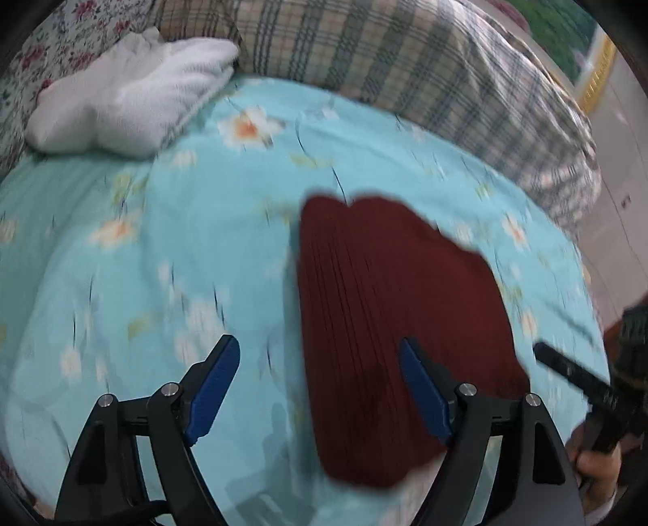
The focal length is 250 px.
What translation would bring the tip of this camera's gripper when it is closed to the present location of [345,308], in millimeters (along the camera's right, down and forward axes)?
(17, -11, 28)

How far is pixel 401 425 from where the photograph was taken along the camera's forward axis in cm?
11.6

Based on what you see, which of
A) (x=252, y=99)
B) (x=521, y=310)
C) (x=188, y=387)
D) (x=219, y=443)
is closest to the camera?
(x=188, y=387)

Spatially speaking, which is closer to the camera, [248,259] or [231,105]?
[248,259]

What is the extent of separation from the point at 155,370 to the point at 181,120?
340mm

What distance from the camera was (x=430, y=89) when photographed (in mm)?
377

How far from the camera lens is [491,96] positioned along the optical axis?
0.354 meters

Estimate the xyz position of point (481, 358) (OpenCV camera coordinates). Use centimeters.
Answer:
(13.6, 7.3, 16.8)

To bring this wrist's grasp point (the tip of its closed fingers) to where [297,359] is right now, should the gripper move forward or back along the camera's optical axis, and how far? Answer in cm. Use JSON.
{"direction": "forward", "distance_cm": 5.1}

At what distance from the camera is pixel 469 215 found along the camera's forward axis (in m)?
0.412

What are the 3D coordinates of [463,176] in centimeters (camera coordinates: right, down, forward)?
(31.9, -20.9, 45.5)

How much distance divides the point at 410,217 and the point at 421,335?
0.146m

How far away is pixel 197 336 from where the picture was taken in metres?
0.167

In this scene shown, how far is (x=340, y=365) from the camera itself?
14.0 centimetres

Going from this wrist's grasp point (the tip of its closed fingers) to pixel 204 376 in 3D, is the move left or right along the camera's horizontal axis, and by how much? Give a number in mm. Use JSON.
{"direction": "left", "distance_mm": 41}

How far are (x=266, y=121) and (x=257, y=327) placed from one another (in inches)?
12.48

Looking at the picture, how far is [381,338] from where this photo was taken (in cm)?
14.4

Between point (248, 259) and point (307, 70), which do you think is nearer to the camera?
point (248, 259)

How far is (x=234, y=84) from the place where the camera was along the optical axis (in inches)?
14.49

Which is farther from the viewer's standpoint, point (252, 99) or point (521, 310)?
point (252, 99)

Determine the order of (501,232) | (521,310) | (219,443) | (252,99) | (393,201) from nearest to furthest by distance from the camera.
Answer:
(219,443)
(393,201)
(521,310)
(252,99)
(501,232)

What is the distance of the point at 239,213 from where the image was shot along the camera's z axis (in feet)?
0.797

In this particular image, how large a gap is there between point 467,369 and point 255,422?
162mm

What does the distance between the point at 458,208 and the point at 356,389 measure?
411 millimetres

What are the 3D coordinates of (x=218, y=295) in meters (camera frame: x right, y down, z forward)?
(-0.082, 0.020, 0.191)

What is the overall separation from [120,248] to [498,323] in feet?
1.228

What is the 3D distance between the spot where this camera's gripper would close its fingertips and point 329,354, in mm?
25
